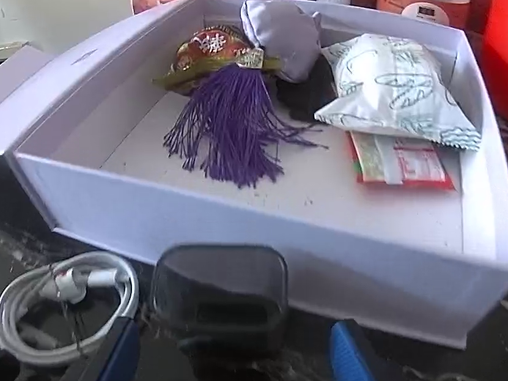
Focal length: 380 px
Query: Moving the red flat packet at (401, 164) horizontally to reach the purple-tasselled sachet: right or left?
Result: left
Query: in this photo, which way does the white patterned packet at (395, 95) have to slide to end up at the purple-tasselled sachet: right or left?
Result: left
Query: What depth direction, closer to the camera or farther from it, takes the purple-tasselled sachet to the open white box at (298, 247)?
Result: closer
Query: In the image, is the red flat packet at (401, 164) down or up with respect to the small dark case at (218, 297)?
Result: up
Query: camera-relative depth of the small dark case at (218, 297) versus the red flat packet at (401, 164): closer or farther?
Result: closer
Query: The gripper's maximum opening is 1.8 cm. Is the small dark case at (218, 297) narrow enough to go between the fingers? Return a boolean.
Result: false
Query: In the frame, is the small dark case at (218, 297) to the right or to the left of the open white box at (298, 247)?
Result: left
